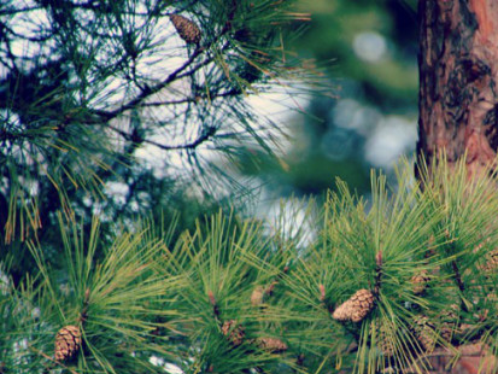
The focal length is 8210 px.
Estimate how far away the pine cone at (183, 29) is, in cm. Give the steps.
Edge pixels: (170, 14), (199, 43)
Real size ≈ 4.4 cm
Size in pixels = √((199 − 170)² + (43 − 14)²) = 41 px
Depth = focal length × real size / size in pixels = 8210 × 4.4 / 41 = 881.1 cm
